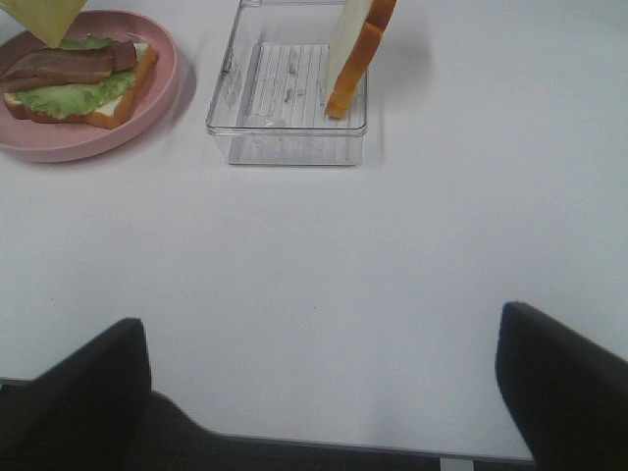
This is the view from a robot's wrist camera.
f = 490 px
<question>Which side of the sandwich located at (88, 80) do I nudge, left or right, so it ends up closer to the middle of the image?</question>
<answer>left</answer>
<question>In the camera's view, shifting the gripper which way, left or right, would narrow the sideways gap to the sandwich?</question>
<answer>left</answer>
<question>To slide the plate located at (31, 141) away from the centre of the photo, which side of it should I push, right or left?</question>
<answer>right</answer>
